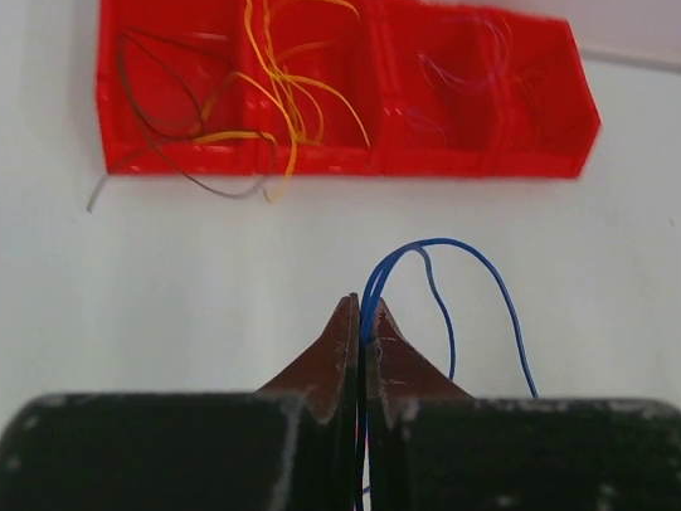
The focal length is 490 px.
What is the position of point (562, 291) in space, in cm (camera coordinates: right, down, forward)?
(24.4, 3.9, 52.6)

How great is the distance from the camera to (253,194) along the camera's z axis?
469mm

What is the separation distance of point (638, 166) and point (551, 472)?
2.343ft

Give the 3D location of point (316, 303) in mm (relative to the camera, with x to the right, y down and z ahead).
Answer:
(-21, 44, 451)

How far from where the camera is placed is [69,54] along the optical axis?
0.465 metres

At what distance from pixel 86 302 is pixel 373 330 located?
357 mm

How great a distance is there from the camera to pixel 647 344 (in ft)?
1.754

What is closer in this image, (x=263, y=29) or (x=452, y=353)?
(x=263, y=29)

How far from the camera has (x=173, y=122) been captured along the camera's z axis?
1.531ft

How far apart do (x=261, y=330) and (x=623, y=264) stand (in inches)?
16.85

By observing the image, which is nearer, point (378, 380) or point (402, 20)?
point (378, 380)

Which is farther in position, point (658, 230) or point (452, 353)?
point (658, 230)

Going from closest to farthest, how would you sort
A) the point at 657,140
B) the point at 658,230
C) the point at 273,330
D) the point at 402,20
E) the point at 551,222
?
1. the point at 273,330
2. the point at 402,20
3. the point at 551,222
4. the point at 658,230
5. the point at 657,140

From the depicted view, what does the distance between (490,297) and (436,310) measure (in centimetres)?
6.5

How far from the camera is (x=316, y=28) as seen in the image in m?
0.501

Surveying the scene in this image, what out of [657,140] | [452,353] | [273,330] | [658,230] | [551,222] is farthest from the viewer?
[657,140]

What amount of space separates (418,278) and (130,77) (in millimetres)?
332

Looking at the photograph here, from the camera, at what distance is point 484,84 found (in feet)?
1.620

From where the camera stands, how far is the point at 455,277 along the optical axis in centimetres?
49.7

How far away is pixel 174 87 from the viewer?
0.479 m

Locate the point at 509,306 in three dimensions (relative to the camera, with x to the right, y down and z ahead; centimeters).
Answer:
(17.6, 5.3, 50.2)

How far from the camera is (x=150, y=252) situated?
0.428 m

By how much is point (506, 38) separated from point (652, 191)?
0.291 metres
